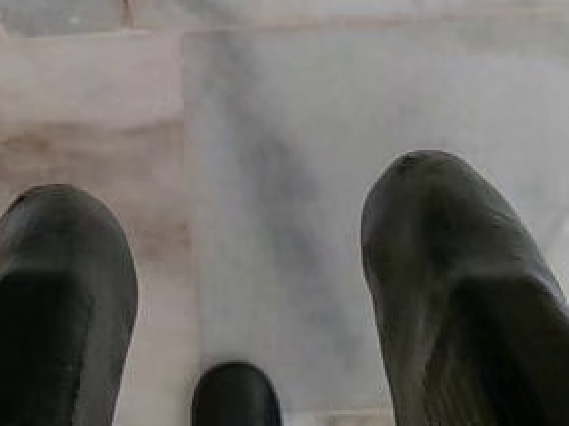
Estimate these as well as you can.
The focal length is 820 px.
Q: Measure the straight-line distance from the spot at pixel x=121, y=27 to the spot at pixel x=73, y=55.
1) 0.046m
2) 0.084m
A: 1
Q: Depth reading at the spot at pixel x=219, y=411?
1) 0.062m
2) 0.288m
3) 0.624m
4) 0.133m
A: 3
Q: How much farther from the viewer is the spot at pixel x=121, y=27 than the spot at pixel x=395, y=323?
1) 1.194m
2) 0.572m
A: 2
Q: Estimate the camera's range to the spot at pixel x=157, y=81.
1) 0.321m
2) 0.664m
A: 2
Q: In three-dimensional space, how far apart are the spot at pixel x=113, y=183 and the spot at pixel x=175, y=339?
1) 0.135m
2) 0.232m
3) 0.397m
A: 1
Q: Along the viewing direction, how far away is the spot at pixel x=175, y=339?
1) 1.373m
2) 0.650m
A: 2
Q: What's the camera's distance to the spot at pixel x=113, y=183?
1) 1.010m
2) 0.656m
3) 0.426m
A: 2
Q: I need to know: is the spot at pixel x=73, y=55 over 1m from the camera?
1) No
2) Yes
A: 1
